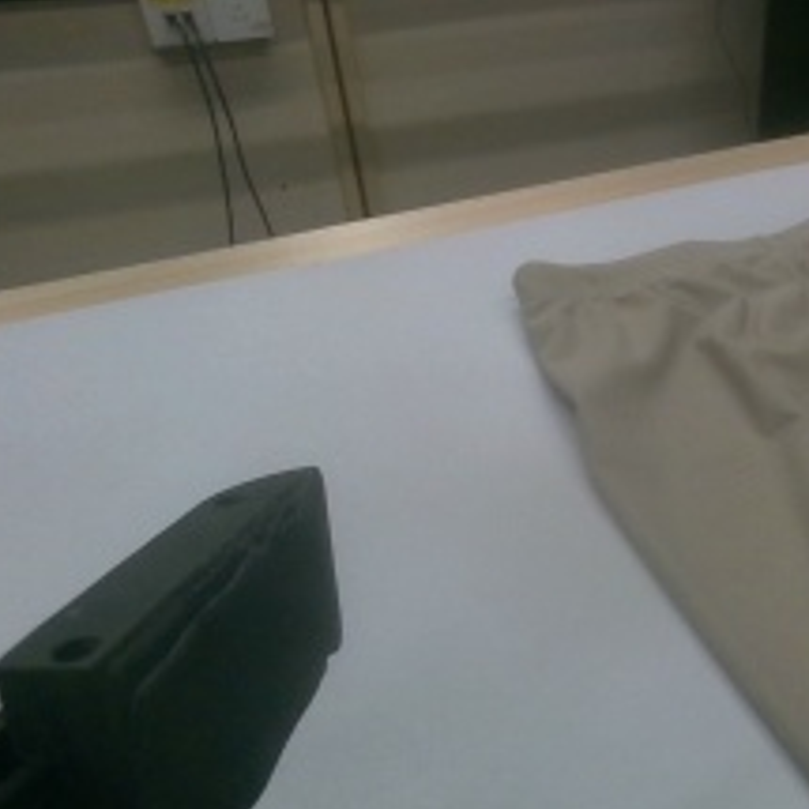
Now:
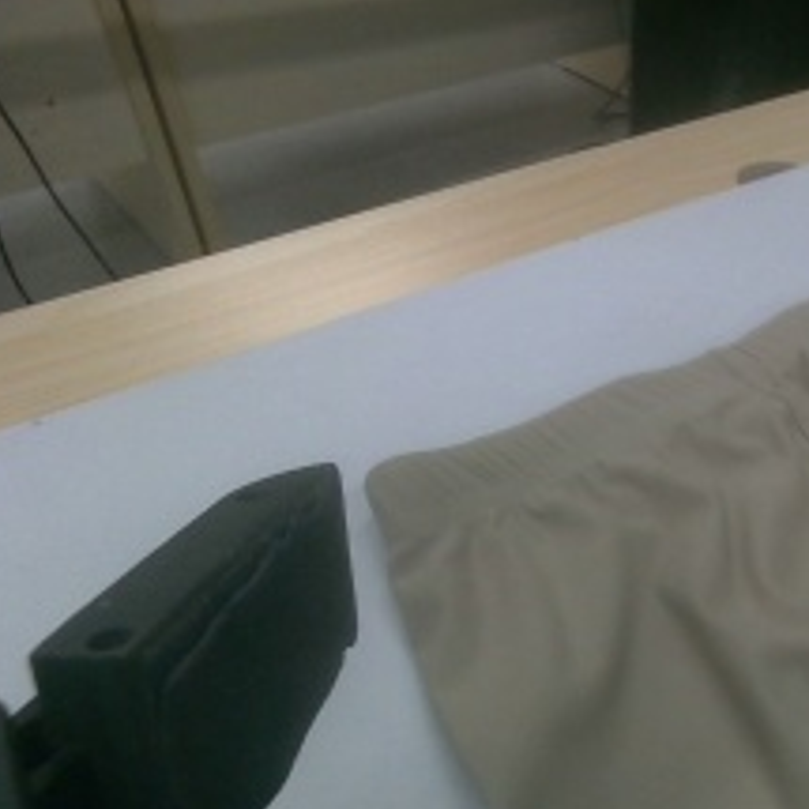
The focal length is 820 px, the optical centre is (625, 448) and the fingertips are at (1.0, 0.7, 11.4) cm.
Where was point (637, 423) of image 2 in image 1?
[693, 262]
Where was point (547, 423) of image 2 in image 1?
[632, 260]
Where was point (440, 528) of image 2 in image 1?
[558, 297]
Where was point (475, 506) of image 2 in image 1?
[581, 291]
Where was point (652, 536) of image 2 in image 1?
[695, 314]
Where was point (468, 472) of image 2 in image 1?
[578, 276]
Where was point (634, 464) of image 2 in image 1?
[687, 279]
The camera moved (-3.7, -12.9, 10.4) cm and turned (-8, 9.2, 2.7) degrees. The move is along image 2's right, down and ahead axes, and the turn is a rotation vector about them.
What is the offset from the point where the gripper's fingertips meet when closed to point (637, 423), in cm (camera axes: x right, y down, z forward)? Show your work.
Same point in image 1: (693, 262)
Lens distortion: small
With the camera's turn undone = (693, 262) rotated by (8, -9.2, -2.7) degrees = (549, 137)
Parallax in y = 137 - 423 = -286 px
Pixels from centre = 137 - 448 = -311 px
Depth = (focal length * move down - pixels from centre * move ahead) / parallax = (820 * (-12.9) - (-311) * 10.4) / (-286) = (-10578 - (-3234.4)) / (-286) = -7343.6 / (-286) = 25.7 cm
Right of the camera = (x - centre x) * depth / focal length = (637 - 625) * 25.7 / 820 = 0.4 cm
Down from the camera = (y - centre y) * depth / focal length = (423 - 448) * 25.7 / 820 = -0.8 cm
Offset = (right, down, depth) - fingertips = (0.4, -0.8, 25.7) - (1.0, 0.7, 11.4) = (-0.6, -1.5, 14.3) cm
Between the fingers? no
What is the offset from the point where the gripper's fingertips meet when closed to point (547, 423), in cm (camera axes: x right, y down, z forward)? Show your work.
Same point in image 1: (632, 260)
Lens distortion: small
With the camera's turn undone = (632, 260) rotated by (8, -9.2, -2.7) degrees = (484, 134)
Parallax in y = 134 - 423 = -289 px
Pixels from centre = 134 - 448 = -314 px
Depth = (focal length * move down - pixels from centre * move ahead) / parallax = (820 * (-12.9) - (-314) * 10.4) / (-289) = (-10578 - (-3265.6)) / (-289) = -7312.4 / (-289) = 25.3 cm
Right of the camera = (x - centre x) * depth / focal length = (547 - 625) * 25.3 / 820 = -2.4 cm
Down from the camera = (y - centre y) * depth / focal length = (423 - 448) * 25.3 / 820 = -0.8 cm
Offset = (right, down, depth) - fingertips = (-2.4, -0.8, 25.3) - (1.0, 0.7, 11.4) = (-3.4, -1.5, 13.9) cm
Between the fingers? no
